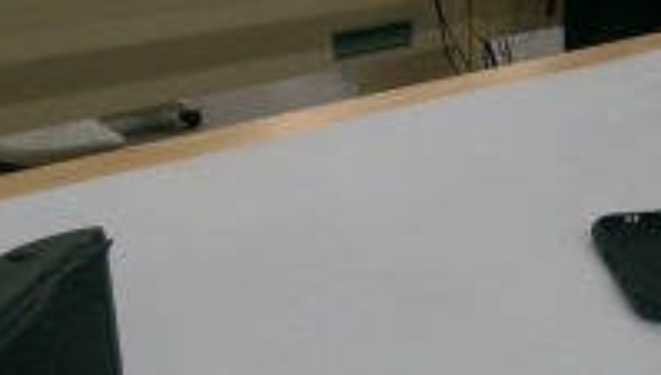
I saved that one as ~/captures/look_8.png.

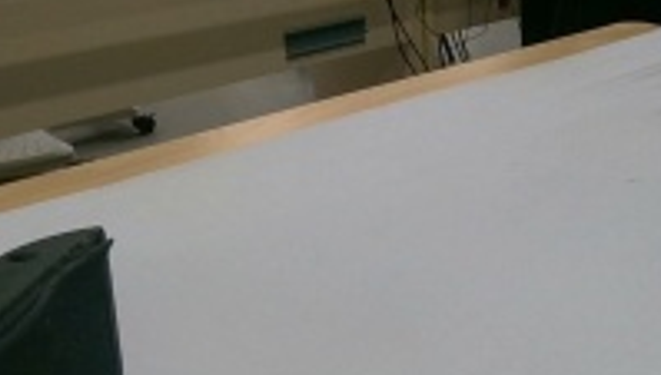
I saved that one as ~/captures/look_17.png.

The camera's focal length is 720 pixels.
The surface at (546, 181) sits 0.39 m from the camera.
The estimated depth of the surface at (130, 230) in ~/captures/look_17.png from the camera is 0.38 m.
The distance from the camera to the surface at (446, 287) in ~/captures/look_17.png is 0.31 m.
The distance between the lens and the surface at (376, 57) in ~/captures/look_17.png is 1.77 m.
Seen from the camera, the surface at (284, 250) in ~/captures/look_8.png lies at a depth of 0.35 m.
